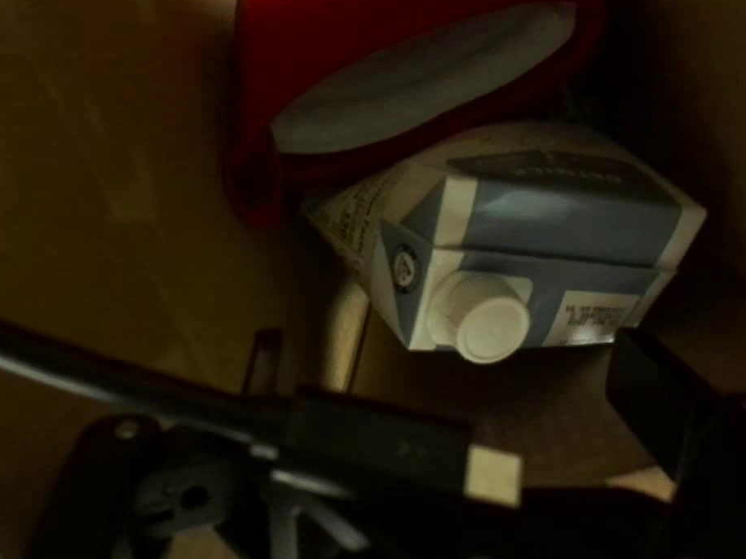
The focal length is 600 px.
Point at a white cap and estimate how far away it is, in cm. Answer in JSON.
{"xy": [478, 319], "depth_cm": 18.7}
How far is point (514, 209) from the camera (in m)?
0.188
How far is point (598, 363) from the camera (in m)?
0.224
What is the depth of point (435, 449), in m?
0.092
